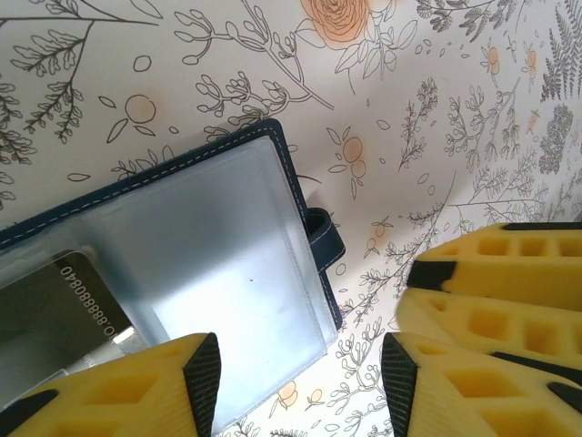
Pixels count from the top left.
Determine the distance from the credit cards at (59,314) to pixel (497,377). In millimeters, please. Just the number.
106
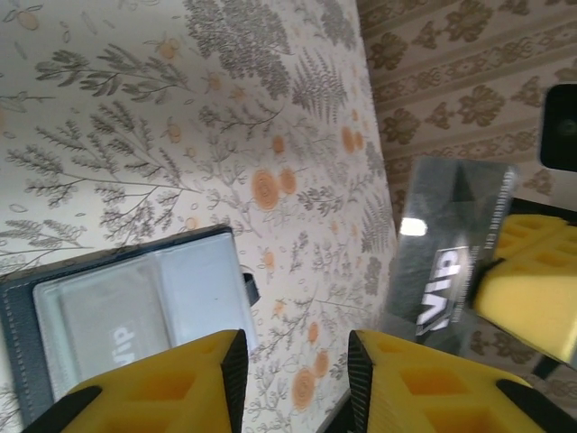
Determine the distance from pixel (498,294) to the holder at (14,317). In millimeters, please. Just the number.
207
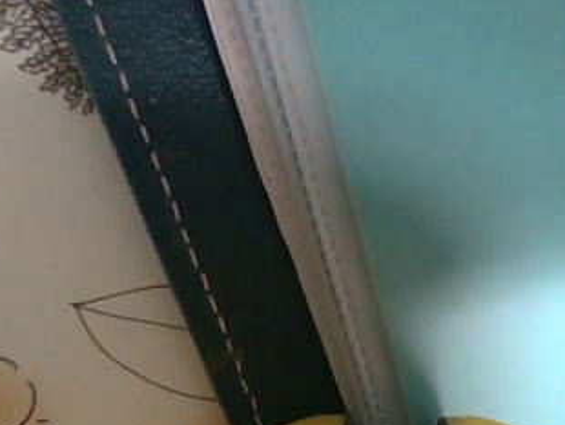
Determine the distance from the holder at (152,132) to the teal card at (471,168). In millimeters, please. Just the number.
37
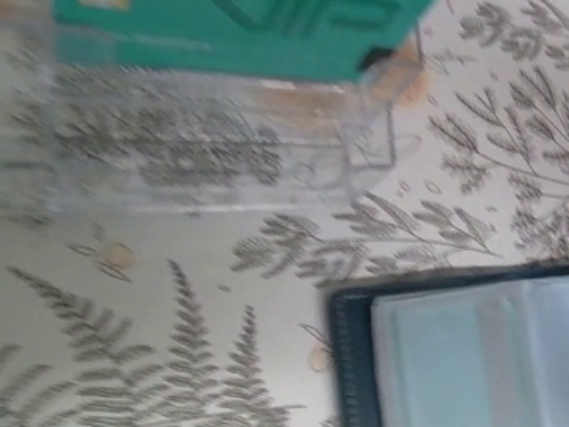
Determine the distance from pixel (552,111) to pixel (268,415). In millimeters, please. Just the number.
185
